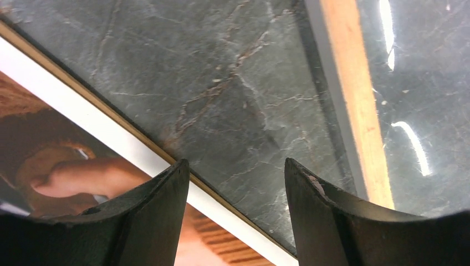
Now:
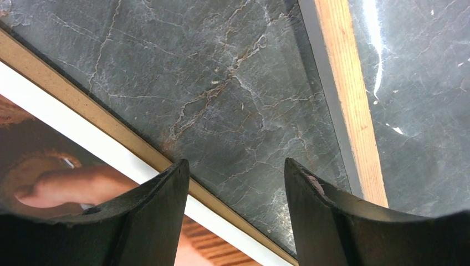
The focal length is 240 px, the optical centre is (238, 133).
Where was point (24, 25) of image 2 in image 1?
[26, 22]
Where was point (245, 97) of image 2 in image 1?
[248, 96]
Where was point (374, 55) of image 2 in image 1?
[383, 53]
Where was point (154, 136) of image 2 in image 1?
[155, 133]
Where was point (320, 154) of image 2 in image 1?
[324, 155]
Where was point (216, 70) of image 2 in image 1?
[218, 68]
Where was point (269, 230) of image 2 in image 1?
[271, 230]
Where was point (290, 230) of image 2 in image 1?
[291, 231]
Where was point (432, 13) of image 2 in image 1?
[447, 8]
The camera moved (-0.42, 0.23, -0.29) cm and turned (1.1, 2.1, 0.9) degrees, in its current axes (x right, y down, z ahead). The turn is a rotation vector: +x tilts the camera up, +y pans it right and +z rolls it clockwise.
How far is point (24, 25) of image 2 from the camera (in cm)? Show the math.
Match in image 1: (26, 22)
Lens distortion: small
Corrected for the turn = (26, 22) rotated by (-1.1, -2.1, -0.9) degrees = (10, 27)
Disparity in x = 10 - 24 = -14 px
Pixels from centre = 10 - 238 = -228 px
Depth = (focal length * move right - pixels from centre * move ahead) / disparity = (240 * (-0.42) - (-228) * (-0.29)) / (-14) = (-100.8 - 66.12) / (-14) = -166.92 / (-14) = 11.9 cm
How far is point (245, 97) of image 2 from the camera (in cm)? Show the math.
Match in image 1: (248, 96)
Lens distortion: small
Corrected for the turn = (248, 96) rotated by (-1.1, -2.1, -0.9) degrees = (239, 101)
Disparity in x = 239 - 245 = -6 px, too small to triangulate
Depth by eye ~ 14.3 cm
